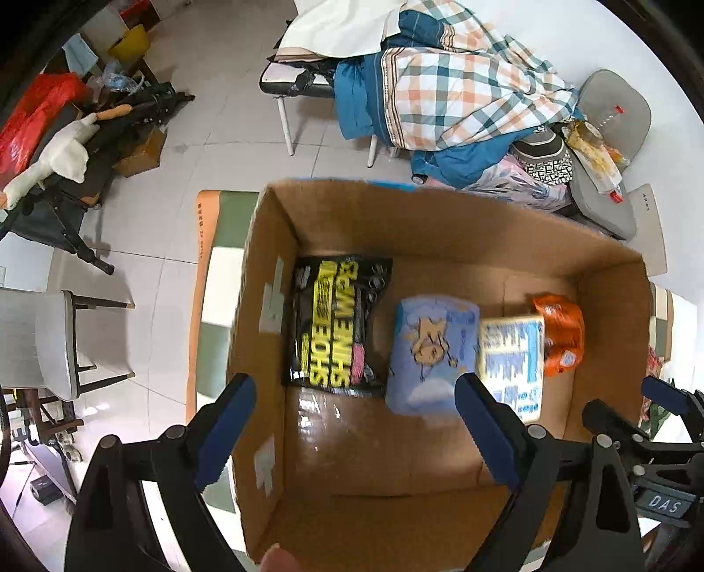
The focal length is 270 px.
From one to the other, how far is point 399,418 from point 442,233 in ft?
0.532

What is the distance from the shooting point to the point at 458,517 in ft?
0.565

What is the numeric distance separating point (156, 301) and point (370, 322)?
1130 mm

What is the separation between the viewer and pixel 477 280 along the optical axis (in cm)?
23.8

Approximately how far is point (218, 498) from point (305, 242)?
297 millimetres

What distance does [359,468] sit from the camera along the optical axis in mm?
220

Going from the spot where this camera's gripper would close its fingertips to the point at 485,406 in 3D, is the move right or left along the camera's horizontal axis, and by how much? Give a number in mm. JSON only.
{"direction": "right", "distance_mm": 46}

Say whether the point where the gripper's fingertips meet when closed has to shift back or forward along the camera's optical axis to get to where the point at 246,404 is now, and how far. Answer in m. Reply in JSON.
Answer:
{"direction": "back", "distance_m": 0.033}

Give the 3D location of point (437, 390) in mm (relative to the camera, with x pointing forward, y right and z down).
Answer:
(200, 67, 73)

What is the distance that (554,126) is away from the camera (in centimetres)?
54.2

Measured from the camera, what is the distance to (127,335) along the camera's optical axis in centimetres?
93.4

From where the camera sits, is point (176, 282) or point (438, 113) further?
point (176, 282)

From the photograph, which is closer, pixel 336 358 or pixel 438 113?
pixel 336 358

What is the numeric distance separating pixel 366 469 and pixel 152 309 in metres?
1.156

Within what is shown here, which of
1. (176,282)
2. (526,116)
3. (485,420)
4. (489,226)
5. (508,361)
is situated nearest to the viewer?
(485,420)

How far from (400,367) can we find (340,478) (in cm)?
12.9

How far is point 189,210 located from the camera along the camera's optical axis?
38.84 inches

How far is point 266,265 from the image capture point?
0.161 metres

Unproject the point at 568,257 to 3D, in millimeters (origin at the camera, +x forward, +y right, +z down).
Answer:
(184, 192, -38)

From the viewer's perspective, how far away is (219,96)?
3.443 ft

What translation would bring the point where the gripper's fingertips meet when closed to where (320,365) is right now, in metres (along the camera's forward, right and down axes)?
(0.073, -0.025, 0.016)

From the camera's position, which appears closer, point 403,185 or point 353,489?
point 403,185

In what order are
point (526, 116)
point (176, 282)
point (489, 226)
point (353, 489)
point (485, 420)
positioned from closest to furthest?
point (485, 420) < point (489, 226) < point (353, 489) < point (526, 116) < point (176, 282)

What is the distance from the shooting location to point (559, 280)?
0.789 ft

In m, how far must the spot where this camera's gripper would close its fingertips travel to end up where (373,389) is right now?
0.082

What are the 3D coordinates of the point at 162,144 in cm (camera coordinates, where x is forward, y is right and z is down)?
(100.0, -102.6, -83.3)

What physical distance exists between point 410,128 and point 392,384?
68.7 cm
